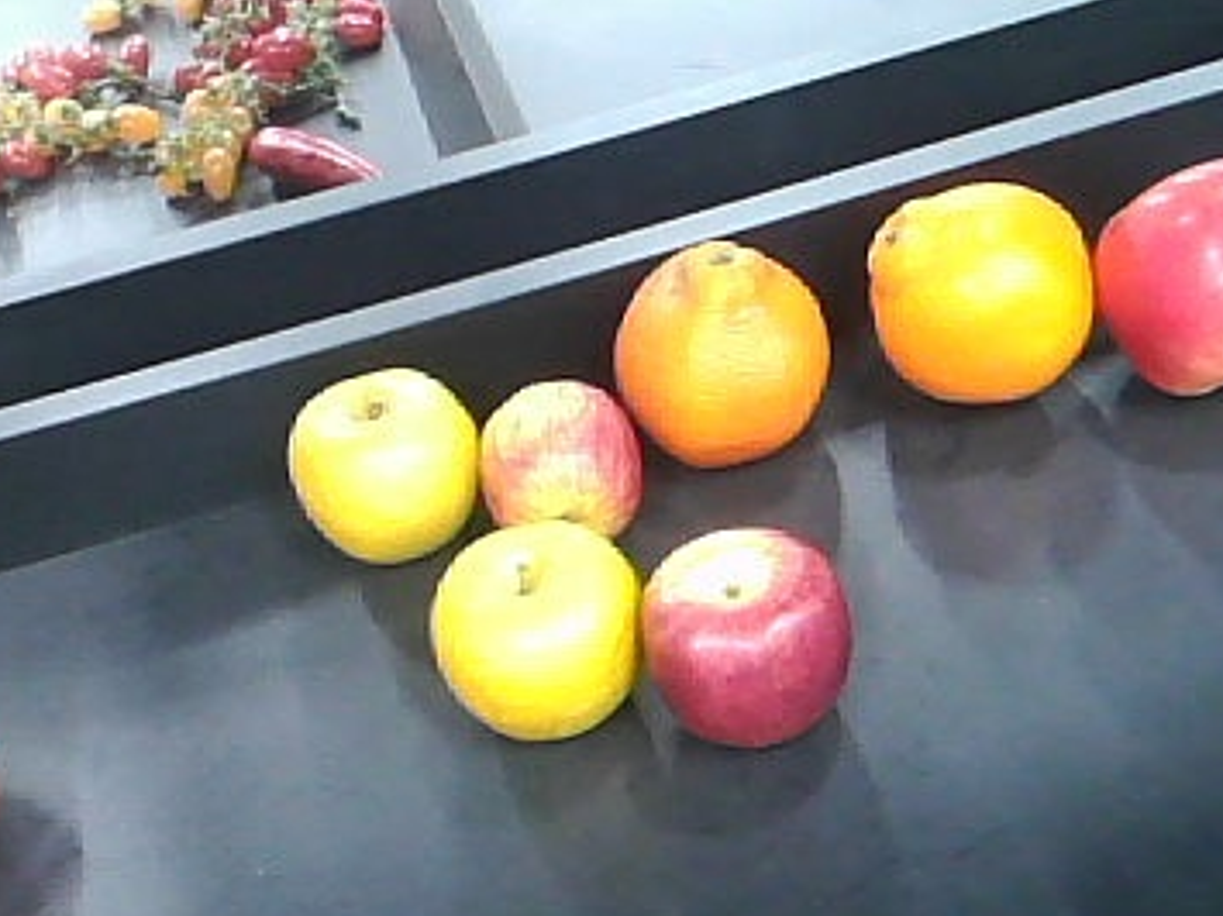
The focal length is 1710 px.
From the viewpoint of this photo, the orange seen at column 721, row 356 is 28 in away.
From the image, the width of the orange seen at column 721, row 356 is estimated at 4 in.
